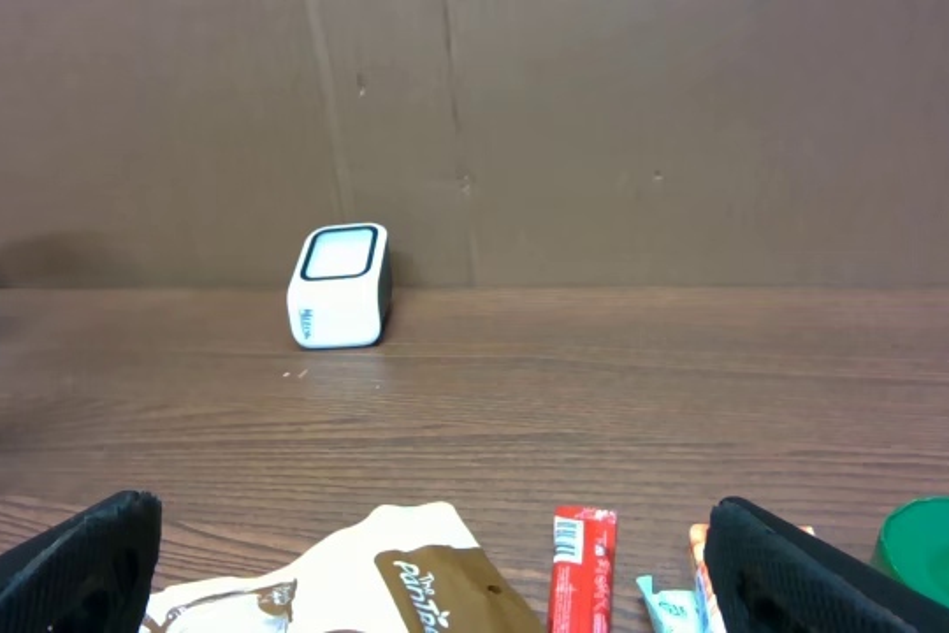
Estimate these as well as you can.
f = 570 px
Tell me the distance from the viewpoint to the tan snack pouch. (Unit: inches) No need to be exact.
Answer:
11 inches
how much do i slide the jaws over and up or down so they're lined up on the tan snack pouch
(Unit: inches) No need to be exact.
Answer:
left 1 inch; down 6 inches
